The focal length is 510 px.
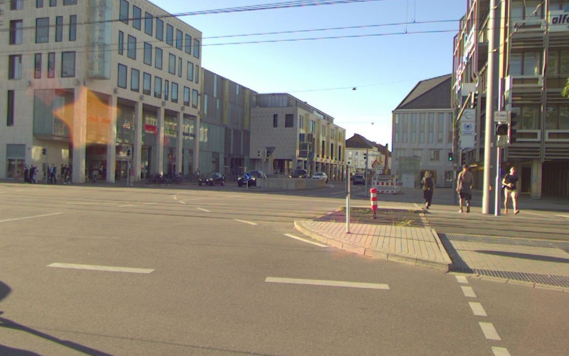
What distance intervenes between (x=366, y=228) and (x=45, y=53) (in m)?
49.4

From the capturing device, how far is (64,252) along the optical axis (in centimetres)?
712

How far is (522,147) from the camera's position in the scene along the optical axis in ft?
135

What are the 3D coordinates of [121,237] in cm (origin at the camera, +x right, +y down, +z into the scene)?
(-287, 101, 872)

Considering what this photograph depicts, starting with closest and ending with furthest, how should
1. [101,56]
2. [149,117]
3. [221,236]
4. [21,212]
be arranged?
[221,236], [21,212], [101,56], [149,117]

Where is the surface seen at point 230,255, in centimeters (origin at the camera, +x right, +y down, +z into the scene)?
(-81, 109, 744)

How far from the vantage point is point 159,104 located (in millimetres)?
63783

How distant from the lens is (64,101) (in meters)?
51.6

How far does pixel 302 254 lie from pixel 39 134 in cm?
5128

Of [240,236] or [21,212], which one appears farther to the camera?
[21,212]

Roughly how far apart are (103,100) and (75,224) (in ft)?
169

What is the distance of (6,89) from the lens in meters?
51.1

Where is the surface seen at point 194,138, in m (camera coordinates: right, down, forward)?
(-13.36, -5.48, 73.34)

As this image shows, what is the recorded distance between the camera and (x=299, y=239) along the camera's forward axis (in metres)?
9.11

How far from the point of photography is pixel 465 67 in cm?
4815

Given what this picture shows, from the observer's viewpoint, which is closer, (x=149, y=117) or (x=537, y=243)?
(x=537, y=243)

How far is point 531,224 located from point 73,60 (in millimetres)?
46567

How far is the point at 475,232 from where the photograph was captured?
10714 millimetres

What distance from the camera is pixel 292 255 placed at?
768 cm

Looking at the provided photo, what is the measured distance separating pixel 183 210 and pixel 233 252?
6213 millimetres

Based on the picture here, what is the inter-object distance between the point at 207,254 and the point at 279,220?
416cm

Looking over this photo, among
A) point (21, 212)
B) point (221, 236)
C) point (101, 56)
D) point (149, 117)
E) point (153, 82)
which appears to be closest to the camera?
point (221, 236)
